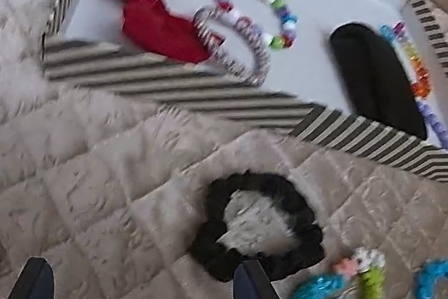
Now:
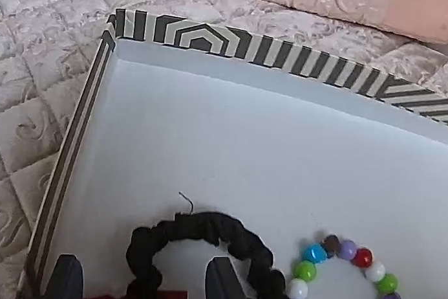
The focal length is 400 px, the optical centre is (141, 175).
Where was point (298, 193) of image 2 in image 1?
out of view
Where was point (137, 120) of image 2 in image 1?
out of view
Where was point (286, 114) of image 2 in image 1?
out of view
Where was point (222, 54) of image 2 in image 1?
out of view
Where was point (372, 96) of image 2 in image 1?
out of view
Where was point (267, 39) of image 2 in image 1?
out of view
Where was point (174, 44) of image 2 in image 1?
out of view
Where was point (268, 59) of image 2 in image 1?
out of view
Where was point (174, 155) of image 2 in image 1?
out of view
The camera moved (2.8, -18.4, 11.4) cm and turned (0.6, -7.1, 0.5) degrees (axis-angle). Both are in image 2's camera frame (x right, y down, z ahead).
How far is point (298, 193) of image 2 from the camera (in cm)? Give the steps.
Same point in image 1: out of view, so can't triangulate
Estimated depth ≈ 17.9 cm
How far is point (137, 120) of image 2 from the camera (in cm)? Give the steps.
Same point in image 1: out of view, so can't triangulate
Estimated depth ≈ 19.1 cm
